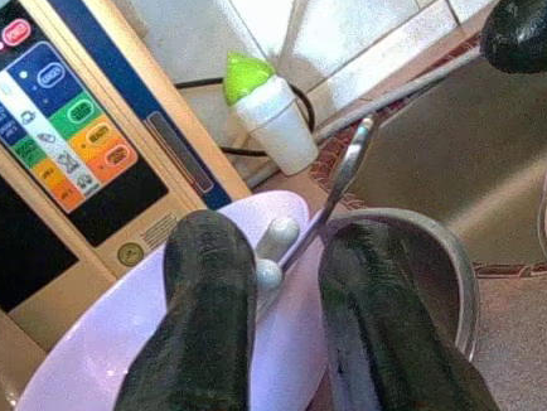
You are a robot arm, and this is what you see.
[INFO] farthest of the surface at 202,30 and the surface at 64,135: surface at 202,30
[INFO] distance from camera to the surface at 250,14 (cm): 51.8
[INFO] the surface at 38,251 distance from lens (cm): 36.3
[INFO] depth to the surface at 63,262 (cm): 36.8
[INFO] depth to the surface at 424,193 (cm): 47.2
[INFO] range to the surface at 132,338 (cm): 25.2
